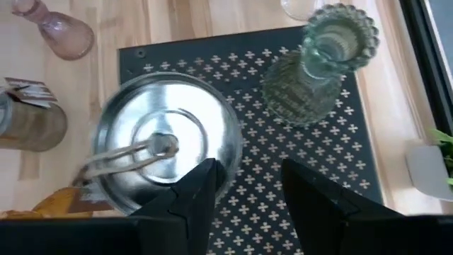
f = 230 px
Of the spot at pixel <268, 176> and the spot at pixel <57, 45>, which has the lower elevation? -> The spot at pixel <57, 45>.
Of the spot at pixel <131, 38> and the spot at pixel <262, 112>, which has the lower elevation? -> The spot at pixel <131, 38>.
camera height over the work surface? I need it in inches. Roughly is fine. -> Around 13 inches.
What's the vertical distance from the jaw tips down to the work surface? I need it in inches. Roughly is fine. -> Around 9 inches.
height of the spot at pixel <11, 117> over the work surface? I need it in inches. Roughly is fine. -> Around 3 inches.
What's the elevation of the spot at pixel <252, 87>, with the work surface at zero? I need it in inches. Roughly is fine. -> Around 5 inches.
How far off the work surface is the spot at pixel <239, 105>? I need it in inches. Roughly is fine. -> Around 5 inches.
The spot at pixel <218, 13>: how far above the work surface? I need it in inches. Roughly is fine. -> Around 0 inches.
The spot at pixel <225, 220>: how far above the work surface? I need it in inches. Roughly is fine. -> Around 5 inches.
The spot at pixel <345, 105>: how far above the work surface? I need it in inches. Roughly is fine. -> Around 5 inches.
